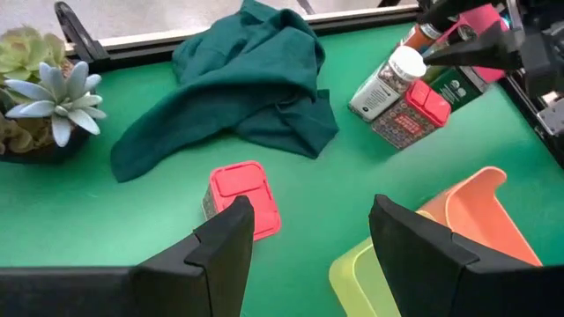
If the camera photo were rotated 360 degrees, which side of the small succulent plant located at <44, 98> would the pink boxy pack located at <239, 179> appear on: left or right?
(1) left (2) right
(2)
Reading across the image the way English is read, which one comes later, the pink boxy pack located at <239, 179> or the small succulent plant located at <44, 98>?
(1) the small succulent plant (2) the pink boxy pack
(2)
